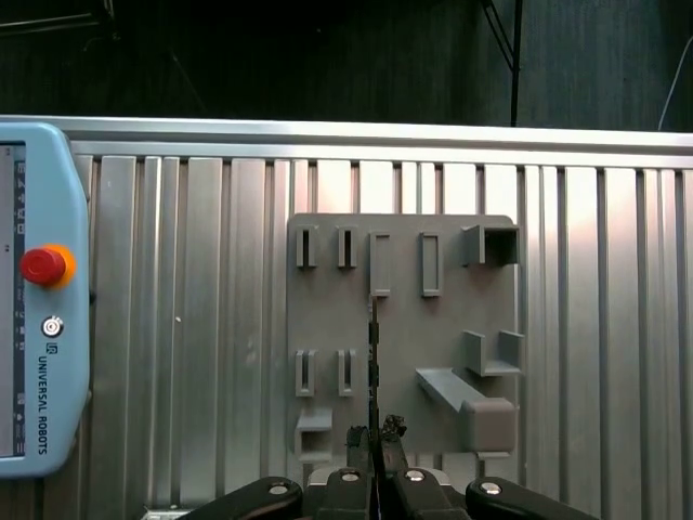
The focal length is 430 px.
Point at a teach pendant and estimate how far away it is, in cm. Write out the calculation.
Position in the image: (33, 304)
Endpoints: (44, 124), (44, 475)
Apparent span = 475 - 124 = 351 px
True span ≈ 29.0 cm
Depth = focal length * true span / apparent span = 430 * 29.0 / 351 = 35.5 cm
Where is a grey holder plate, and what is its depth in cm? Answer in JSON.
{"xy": [401, 337], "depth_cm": 39.0}
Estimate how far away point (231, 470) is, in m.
0.385
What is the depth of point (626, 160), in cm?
41.4
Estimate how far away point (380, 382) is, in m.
0.388
